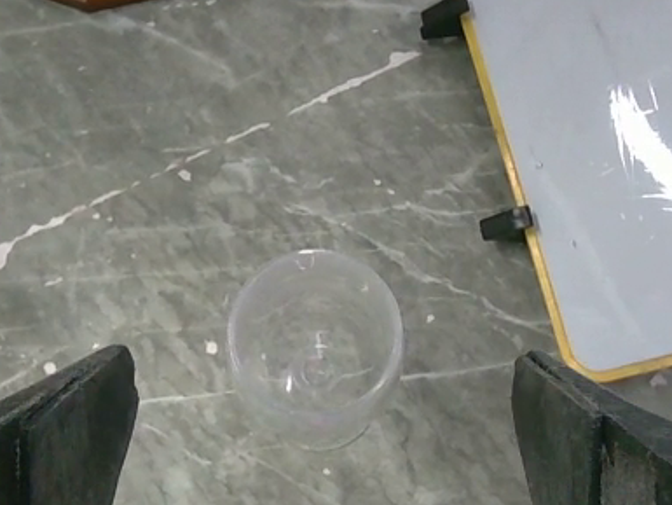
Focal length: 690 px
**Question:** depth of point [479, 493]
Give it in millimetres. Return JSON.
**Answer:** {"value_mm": 381}

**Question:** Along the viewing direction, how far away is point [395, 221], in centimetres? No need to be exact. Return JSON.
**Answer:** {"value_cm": 43}

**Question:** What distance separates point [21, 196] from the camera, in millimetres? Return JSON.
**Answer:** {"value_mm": 432}

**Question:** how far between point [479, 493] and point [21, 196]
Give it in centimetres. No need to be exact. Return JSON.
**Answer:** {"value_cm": 33}

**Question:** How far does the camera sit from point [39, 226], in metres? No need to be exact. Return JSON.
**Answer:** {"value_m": 0.43}

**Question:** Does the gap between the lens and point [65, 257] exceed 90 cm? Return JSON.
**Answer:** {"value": false}

